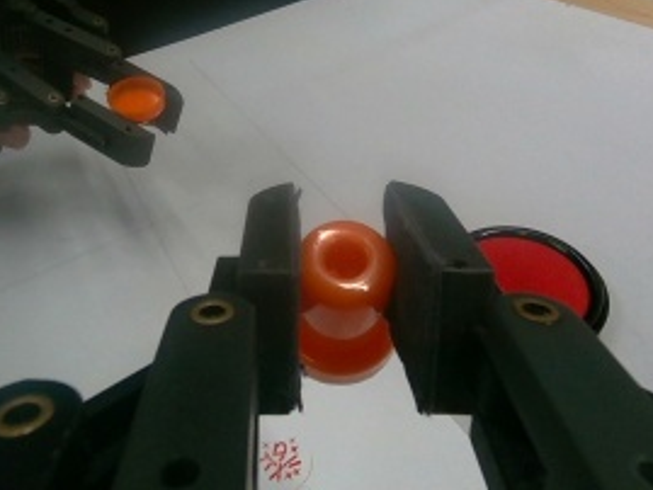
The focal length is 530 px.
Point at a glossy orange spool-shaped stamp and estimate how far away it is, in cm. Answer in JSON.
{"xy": [348, 258], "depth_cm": 9.2}
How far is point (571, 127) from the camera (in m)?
0.31
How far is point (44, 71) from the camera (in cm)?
27.6
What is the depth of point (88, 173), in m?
0.35
